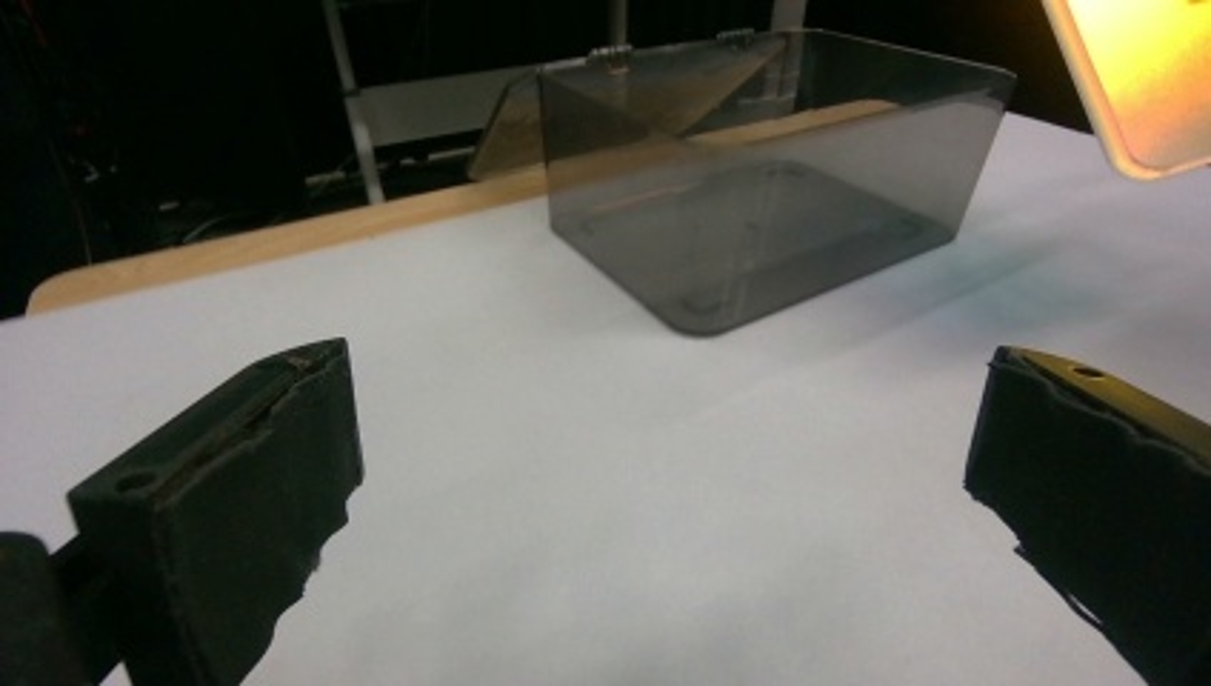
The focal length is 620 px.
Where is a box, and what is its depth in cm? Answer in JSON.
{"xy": [766, 155], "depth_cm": 26.6}
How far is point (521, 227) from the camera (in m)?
0.414
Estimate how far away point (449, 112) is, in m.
1.710
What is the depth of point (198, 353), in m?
0.307
